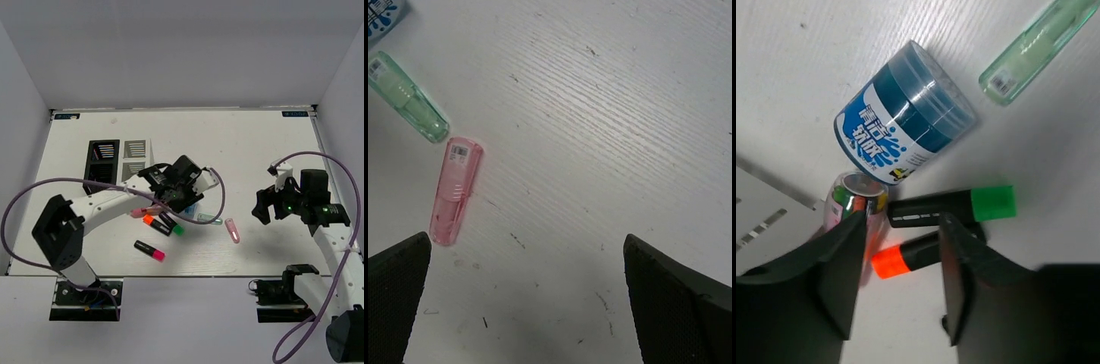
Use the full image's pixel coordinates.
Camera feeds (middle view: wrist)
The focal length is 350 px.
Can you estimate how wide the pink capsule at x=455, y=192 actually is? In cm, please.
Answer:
2.6 cm
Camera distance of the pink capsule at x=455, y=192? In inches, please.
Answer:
10.4 in
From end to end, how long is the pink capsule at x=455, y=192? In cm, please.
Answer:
8.5 cm
